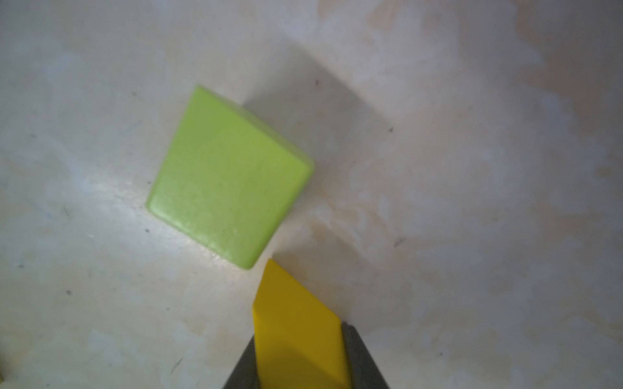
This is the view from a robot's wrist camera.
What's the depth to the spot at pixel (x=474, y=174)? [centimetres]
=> In this image, the depth of the spot at pixel (x=474, y=174) is roughly 8 centimetres.
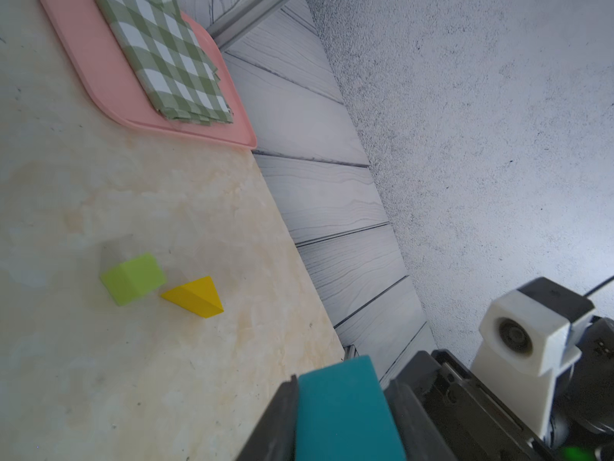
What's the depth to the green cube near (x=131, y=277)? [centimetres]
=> In this image, the depth of the green cube near (x=131, y=277) is roughly 23 centimetres.
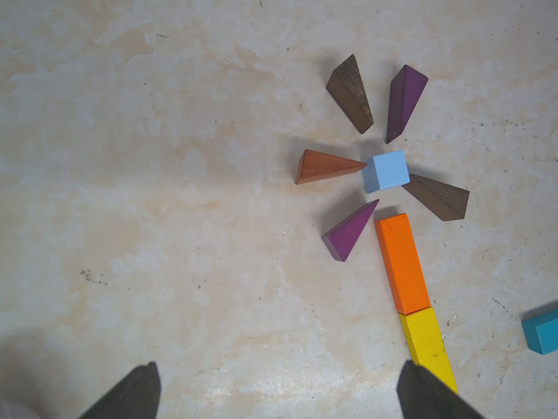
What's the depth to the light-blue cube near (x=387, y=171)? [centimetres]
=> In this image, the depth of the light-blue cube near (x=387, y=171) is roughly 25 centimetres.
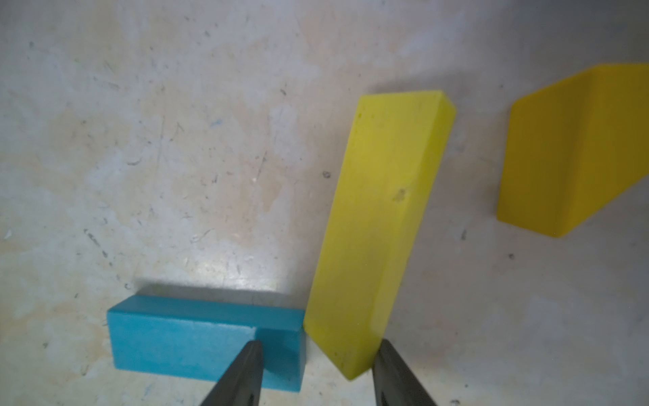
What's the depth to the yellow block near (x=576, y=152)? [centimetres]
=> In this image, the depth of the yellow block near (x=576, y=152) is roughly 6 centimetres.
